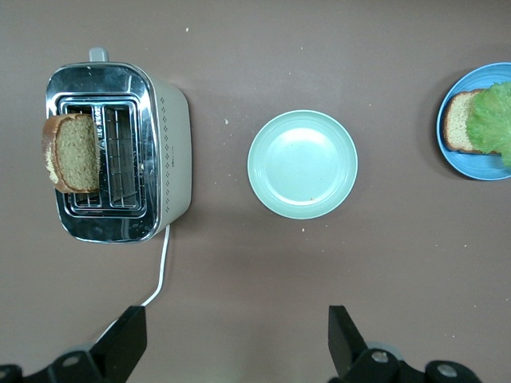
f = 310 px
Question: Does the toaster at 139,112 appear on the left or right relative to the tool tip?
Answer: Left.

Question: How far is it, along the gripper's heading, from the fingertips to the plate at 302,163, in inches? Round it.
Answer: 17 in.

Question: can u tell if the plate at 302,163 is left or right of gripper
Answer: Right.

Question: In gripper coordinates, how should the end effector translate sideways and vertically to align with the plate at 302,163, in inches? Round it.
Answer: Right by 4 in, then up by 3 in.

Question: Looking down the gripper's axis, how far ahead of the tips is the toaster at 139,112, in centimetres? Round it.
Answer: 26 cm.

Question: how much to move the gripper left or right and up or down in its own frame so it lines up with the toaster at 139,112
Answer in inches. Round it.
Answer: Left by 6 in, then up by 6 in.

